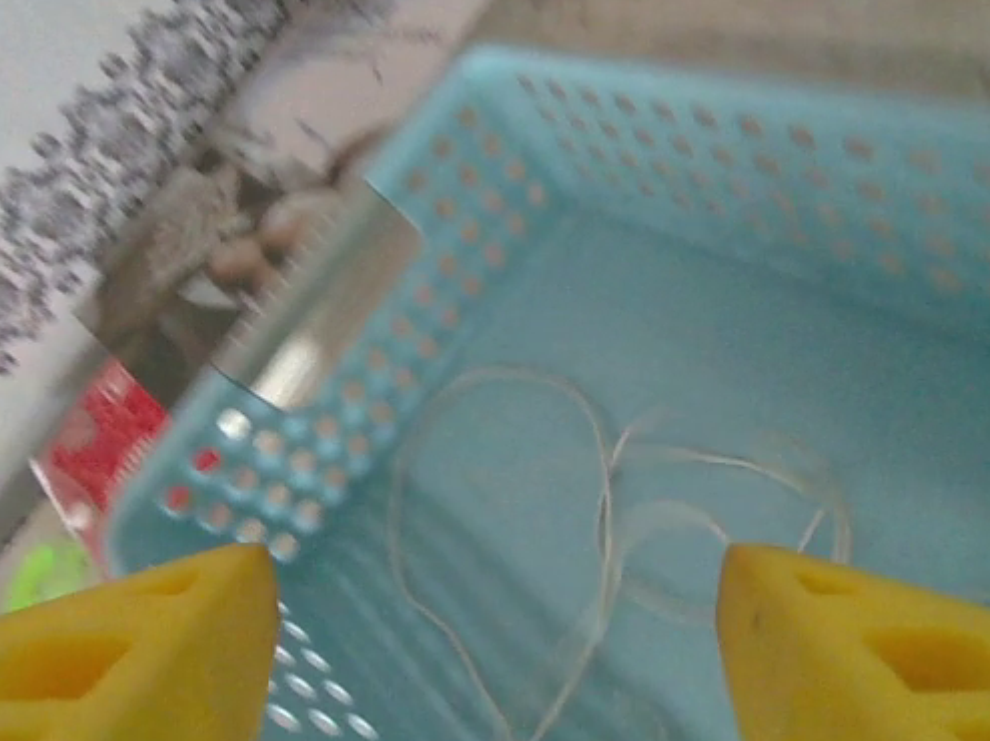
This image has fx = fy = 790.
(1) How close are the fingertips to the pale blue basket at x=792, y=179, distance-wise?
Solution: Approximately 16.0 centimeters.
